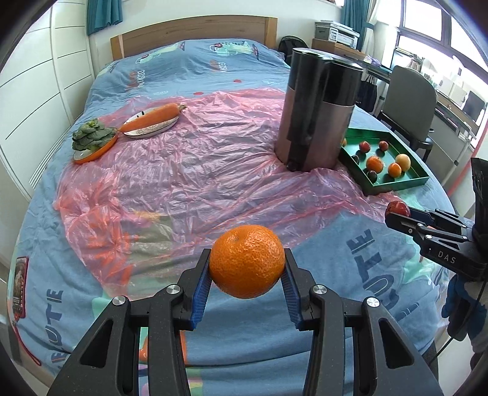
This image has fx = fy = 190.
(1) Picture a shutter sliding down over the image from the top. Which gets covered first: the carrot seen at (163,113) or the tangerine seen at (246,260)?
Solution: The carrot
(2) Using a heat-style depth colormap where near is light and far is dark, would the carrot or the tangerine seen at (246,260) be the darker patch? Answer the carrot or the tangerine seen at (246,260).
Solution: The carrot
(3) For someone behind the camera facing the same way, is the carrot on their left-hand side?
Solution: Yes
(4) If the photo is trimmed a little at a time from the top, which of the tangerine seen at (246,260) or the carrot gets cut off first?
Solution: The carrot
(5) If this image were shown on a transparent display and viewed from its back, is the tangerine seen at (246,260) to the left or right of the carrot?
Solution: Left
